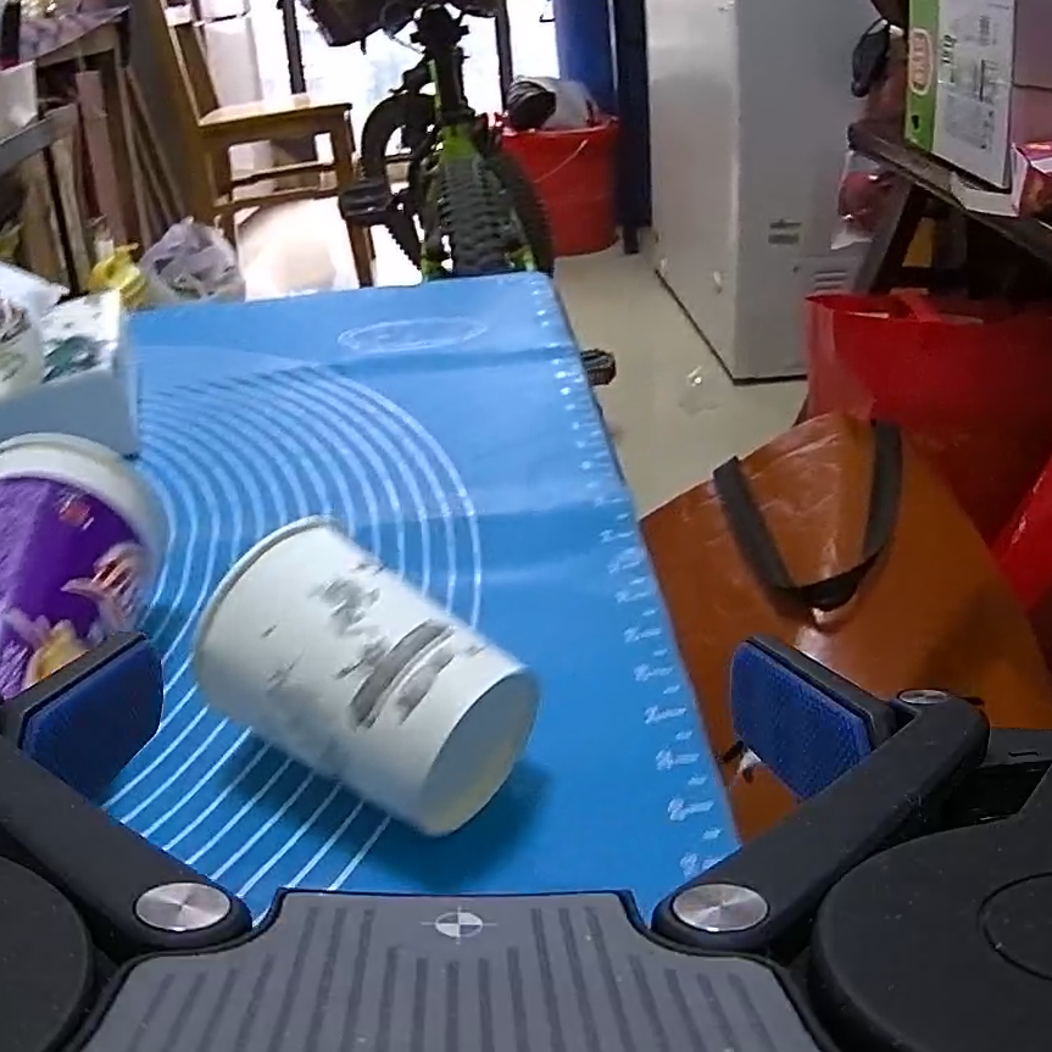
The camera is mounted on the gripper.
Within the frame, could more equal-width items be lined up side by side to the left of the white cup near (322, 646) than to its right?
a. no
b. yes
a
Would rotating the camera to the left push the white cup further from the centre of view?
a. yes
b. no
b
